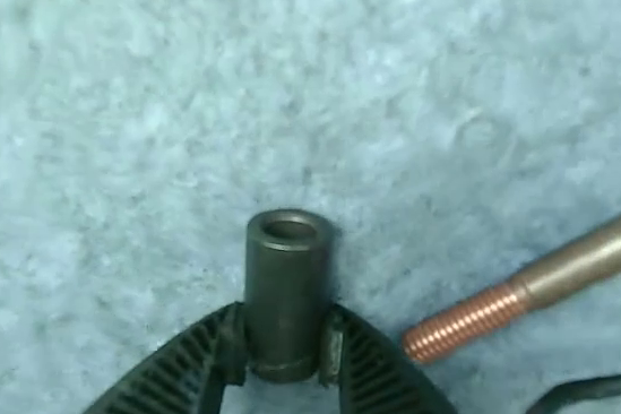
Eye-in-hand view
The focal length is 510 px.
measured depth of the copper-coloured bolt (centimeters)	10.6
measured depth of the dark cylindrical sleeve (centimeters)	9.8
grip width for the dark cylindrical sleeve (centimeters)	1.9
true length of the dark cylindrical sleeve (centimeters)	3.7
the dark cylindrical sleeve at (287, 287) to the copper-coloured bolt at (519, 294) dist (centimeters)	4.9
